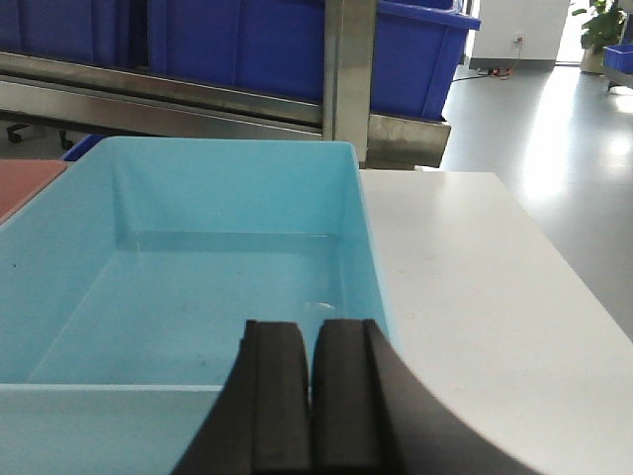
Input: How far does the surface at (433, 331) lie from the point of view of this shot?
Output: Around 37.6 cm.
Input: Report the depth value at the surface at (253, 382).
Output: Approximately 8.8 cm.
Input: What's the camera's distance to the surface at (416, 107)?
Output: Somewhere near 71.8 cm.
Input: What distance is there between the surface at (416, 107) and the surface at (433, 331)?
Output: Just about 42.9 cm.
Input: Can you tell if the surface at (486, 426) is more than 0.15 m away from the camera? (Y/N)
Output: Y.
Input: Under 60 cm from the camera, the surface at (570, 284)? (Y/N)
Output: Y.
